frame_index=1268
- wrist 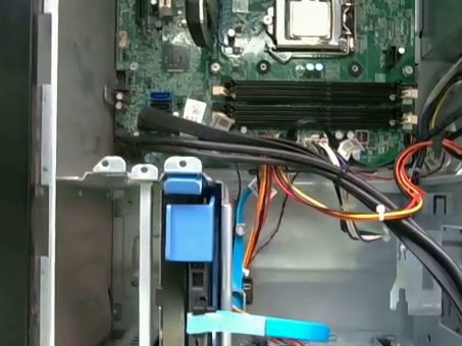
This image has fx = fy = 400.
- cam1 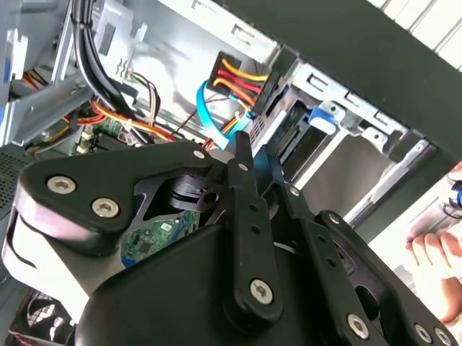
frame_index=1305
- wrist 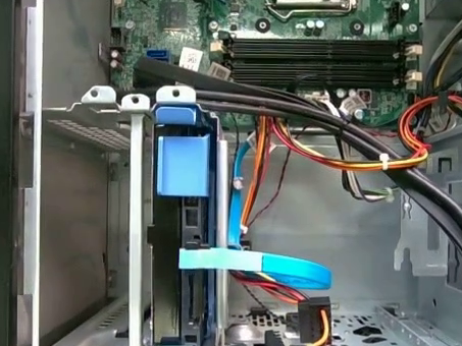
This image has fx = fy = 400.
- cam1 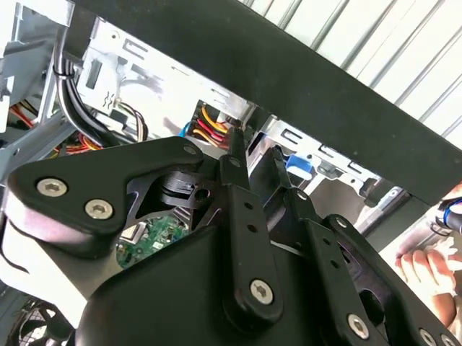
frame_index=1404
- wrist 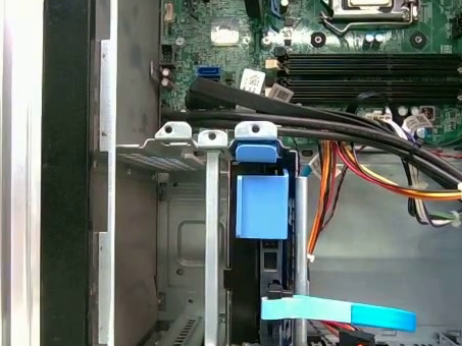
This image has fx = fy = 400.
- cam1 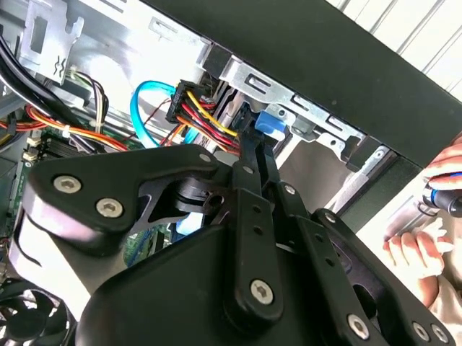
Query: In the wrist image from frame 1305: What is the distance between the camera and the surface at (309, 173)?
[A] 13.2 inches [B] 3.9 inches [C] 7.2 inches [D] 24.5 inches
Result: A
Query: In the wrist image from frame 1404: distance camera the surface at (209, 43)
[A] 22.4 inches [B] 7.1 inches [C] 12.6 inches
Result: C
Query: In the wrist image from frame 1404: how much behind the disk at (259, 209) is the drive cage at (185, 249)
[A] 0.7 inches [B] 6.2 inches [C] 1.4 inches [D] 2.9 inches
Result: B
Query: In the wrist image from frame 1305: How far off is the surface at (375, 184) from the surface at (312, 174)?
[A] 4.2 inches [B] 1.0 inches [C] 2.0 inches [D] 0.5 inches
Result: C
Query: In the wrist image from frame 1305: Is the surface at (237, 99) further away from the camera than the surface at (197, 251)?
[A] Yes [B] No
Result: A
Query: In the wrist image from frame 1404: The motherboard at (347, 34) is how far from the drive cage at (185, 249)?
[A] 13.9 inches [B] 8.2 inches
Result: B
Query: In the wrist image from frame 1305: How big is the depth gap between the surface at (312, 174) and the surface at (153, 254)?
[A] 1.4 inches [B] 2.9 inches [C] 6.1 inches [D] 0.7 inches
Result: C
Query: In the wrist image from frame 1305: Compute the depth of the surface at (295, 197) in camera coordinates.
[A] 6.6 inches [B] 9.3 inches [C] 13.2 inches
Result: C
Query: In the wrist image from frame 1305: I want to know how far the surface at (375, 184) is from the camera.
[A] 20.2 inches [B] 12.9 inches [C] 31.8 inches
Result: B
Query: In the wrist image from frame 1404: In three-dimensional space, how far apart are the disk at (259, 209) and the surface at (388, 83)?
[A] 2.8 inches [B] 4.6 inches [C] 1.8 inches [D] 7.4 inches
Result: D
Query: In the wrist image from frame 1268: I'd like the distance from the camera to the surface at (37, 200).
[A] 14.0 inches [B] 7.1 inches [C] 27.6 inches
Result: B
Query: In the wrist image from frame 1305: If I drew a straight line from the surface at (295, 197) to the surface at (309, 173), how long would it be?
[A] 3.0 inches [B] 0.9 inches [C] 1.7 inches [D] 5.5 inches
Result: B
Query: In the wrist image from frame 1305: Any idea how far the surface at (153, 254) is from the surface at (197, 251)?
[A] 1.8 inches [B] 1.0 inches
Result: B
